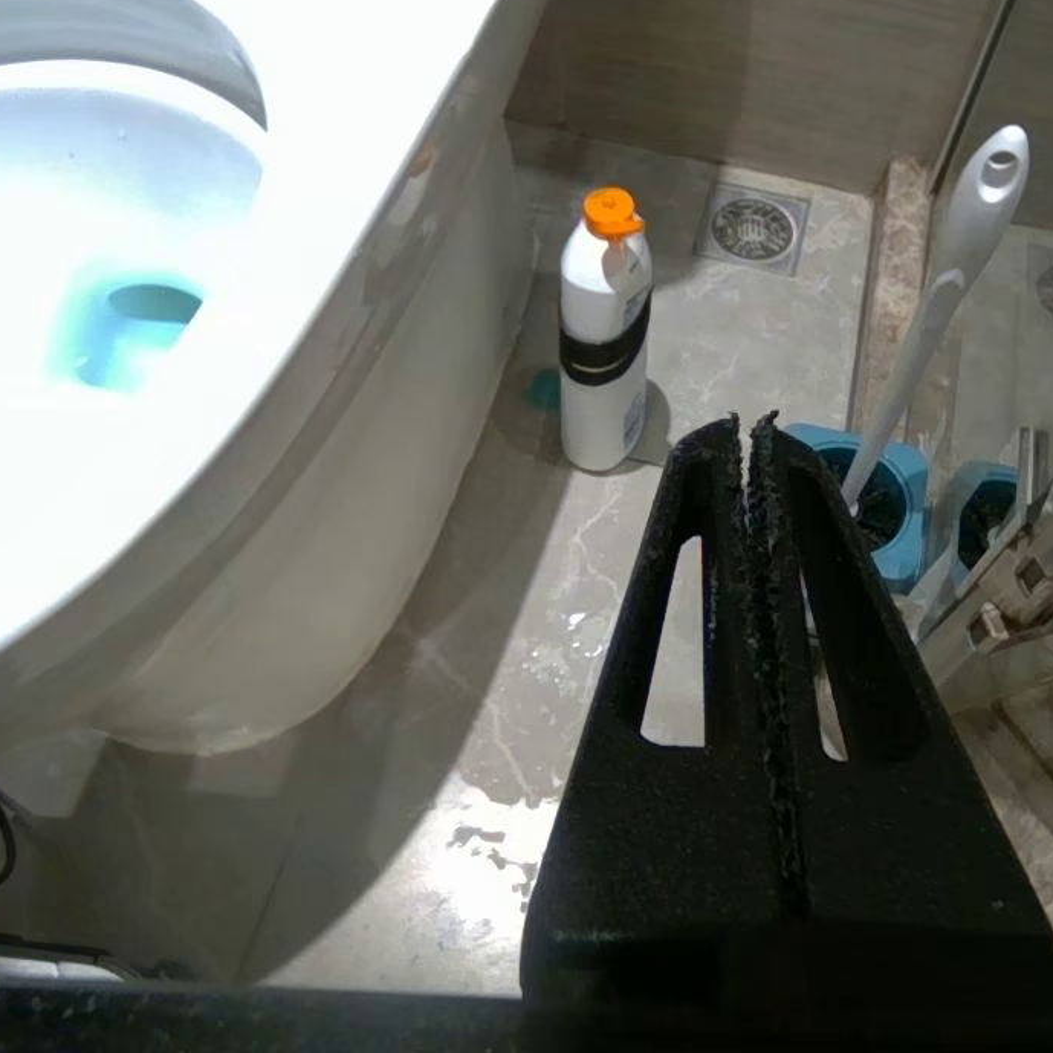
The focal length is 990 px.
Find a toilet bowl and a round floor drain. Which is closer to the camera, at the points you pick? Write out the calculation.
Toilet bowl: at (103, 245), depth ≈ 57.3 cm
Round floor drain: at (748, 222), depth ≈ 91.8 cm
Comparison: 57.3 < 91.8
Closer: toilet bowl
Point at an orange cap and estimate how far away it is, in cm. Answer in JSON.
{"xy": [613, 217], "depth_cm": 56.8}
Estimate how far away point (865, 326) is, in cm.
84.3
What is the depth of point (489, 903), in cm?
62.9
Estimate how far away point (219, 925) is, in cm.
61.6
